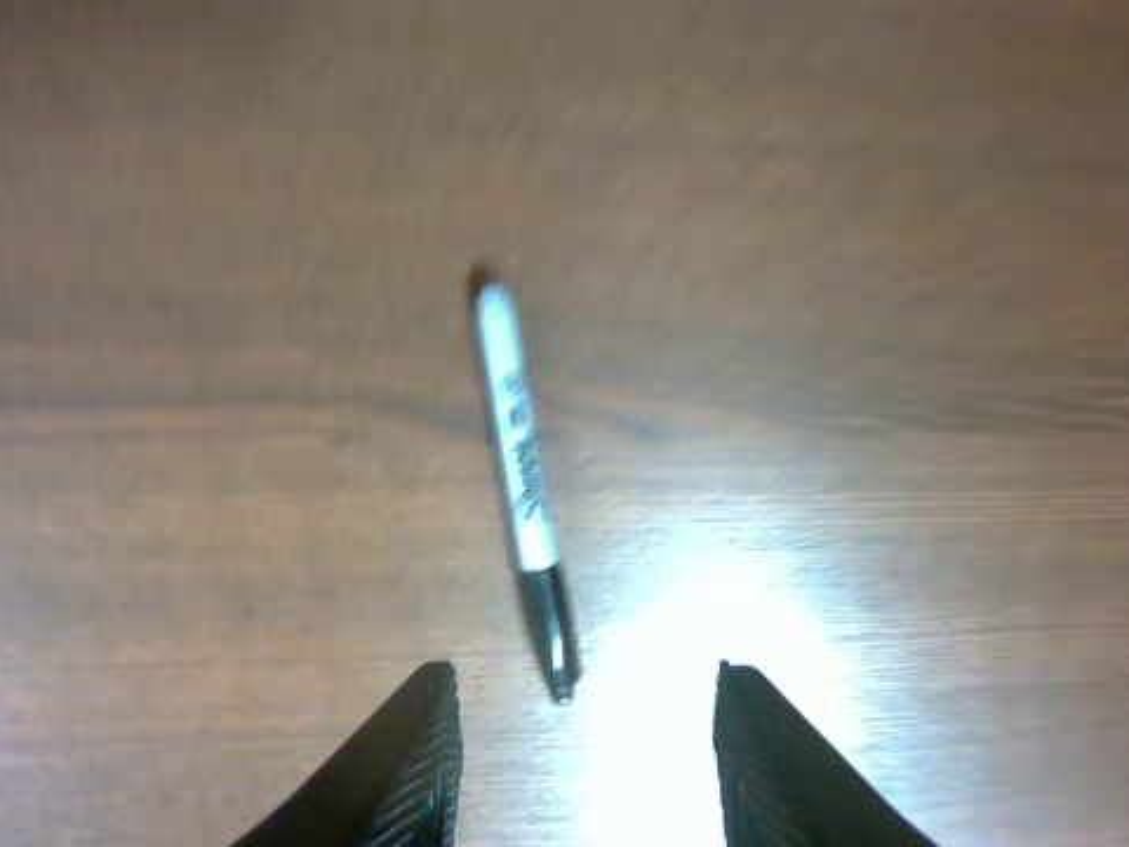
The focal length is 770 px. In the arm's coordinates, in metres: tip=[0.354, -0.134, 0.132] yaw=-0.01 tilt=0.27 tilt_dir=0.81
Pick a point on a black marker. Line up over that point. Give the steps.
Black marker: at (511, 401)
Where the gripper would land: (506, 429)
Offset right in the image ≈ 0.002 m
Offset up in the image ≈ 0.009 m
Image right, in the arm's axes = (cos(yaw), sin(yaw)) = (cos(-0.01), sin(-0.01)) = (1.000, -0.010)
Image up, in the arm's axes = (-sin(yaw), cos(yaw)) = (0.010, 1.000)
Move = offset right × image right + offset up × image up = 0.002 × (1.000, -0.010) + 0.009 × (0.010, 1.000) = (0.002, 0.009) m
Goal = tip + move = (0.354, -0.134) + (0.002, 0.009) = (0.356, -0.125) m
Length of the move = √(0.002² + 0.009²) = 0.009 m
Lined up before moving (within 0.02 m)? 0.009 < 0.02, so yes
